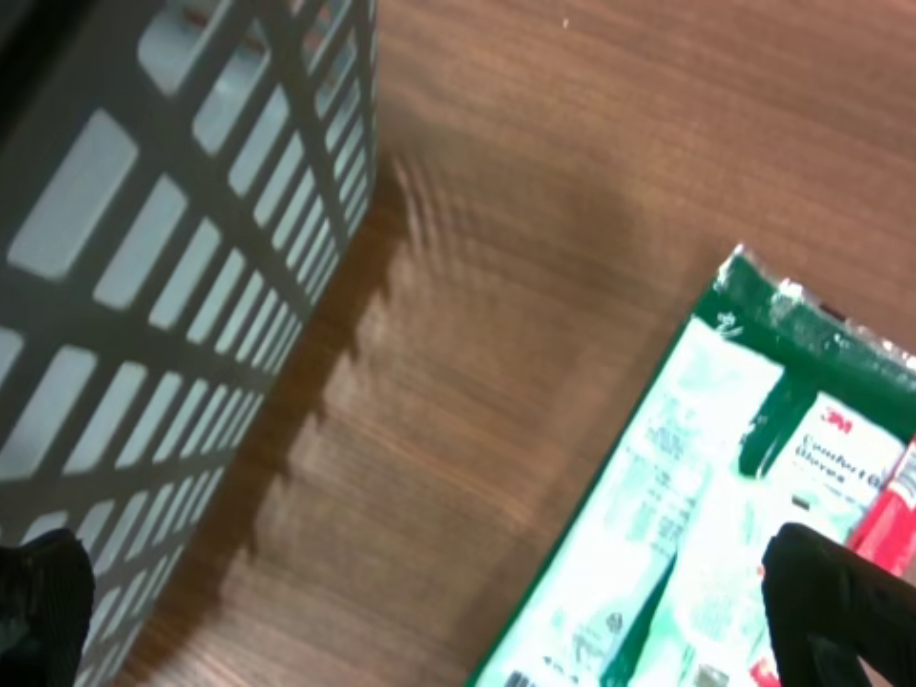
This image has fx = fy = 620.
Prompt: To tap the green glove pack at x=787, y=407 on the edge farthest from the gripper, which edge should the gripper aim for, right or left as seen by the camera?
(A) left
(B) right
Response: (B)

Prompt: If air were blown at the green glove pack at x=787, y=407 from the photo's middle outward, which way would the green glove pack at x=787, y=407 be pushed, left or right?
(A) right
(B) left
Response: (A)

